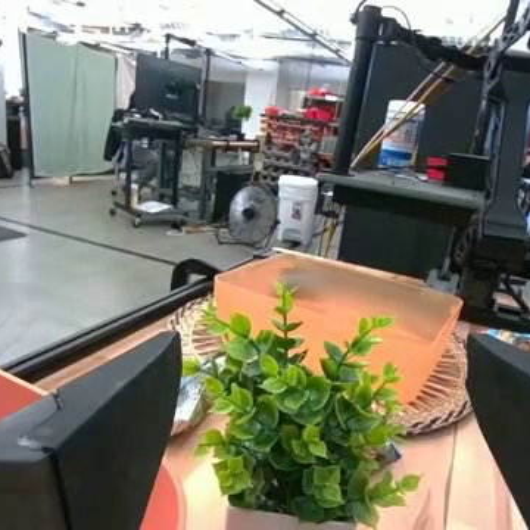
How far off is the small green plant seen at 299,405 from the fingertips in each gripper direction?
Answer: 0.2cm to the left, 7.6cm down and 8.5cm forward
